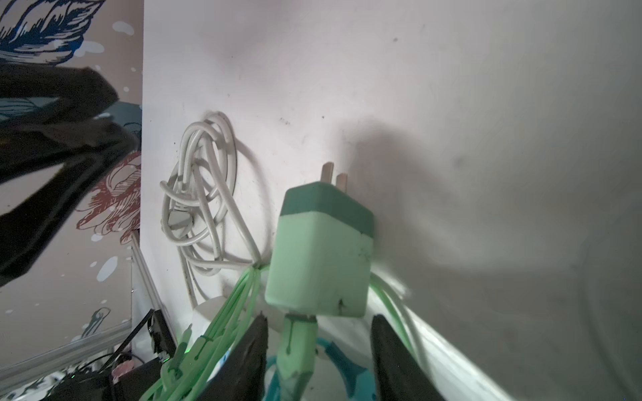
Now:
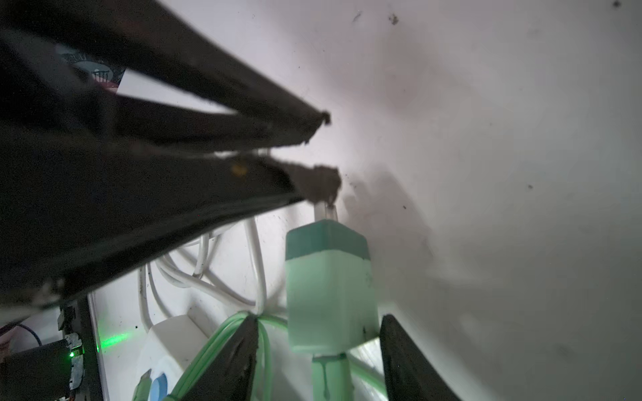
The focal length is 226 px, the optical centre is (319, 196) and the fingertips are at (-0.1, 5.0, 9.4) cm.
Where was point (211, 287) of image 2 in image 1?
[228, 262]
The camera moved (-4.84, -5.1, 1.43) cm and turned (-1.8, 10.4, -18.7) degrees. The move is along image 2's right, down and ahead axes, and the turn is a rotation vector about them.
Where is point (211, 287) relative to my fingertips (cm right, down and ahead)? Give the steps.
In image 1: (228, 262)
Lens distortion: small
Without the rotation = (228, 262) rotated by (1.8, -10.4, 18.7) degrees = (160, 218)
Parallax in y = 218 − 287 = -69 px
Pixels from centre = 218 − 196 = 22 px
Depth = (focal length × move down − pixels from centre × move ahead) ÷ parallax = (226 × (-5.1) − 22 × 1.43) ÷ (-69) = (-1152.6 − 31.46) ÷ (-69) = -1184.06 ÷ (-69) = 17.2 cm
Right of the camera ≈ -8.2 cm
Down from the camera ≈ 6.5 cm
From the fingertips = (right, down, depth) − fingertips = (-8.2, 6.5, 17.2) − (-0.1, 5.0, 9.4) = (-8.1, 1.5, 7.8) cm
Is that point where the fingertips would close? no
